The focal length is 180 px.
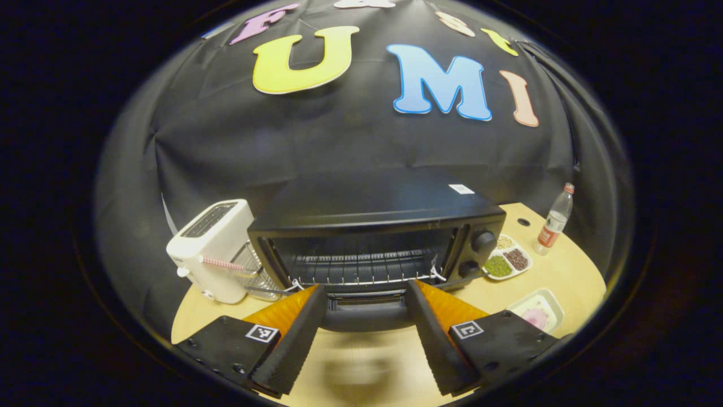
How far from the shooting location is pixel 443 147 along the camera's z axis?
46.7cm

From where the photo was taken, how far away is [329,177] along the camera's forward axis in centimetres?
36.8

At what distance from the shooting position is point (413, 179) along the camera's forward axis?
325mm

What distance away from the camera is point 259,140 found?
1.390 feet

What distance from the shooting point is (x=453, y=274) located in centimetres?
24.2

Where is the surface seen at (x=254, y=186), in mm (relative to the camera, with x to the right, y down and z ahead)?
(-342, -77, 498)

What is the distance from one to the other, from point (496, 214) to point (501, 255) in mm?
245

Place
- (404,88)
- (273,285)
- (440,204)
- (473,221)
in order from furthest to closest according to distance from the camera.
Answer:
(404,88)
(273,285)
(440,204)
(473,221)

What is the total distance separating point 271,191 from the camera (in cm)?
51.2

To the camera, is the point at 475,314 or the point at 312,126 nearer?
the point at 475,314

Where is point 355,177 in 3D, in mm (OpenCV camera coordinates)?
(-14, -69, 354)

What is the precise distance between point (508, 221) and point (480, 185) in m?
0.182

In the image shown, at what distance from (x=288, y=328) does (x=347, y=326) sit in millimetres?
83

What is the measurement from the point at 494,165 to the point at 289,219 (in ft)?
2.131

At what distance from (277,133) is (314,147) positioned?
4.82 inches

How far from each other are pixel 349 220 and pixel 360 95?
15.63 inches

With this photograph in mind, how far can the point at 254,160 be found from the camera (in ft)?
1.483

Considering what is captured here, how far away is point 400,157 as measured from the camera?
1.578ft

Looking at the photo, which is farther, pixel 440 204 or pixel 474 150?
pixel 474 150

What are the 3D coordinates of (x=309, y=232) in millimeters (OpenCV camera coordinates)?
(-59, 30, 192)

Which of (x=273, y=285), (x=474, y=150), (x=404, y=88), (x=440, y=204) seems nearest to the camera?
(x=440, y=204)

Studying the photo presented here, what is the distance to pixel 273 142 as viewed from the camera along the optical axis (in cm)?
43.2
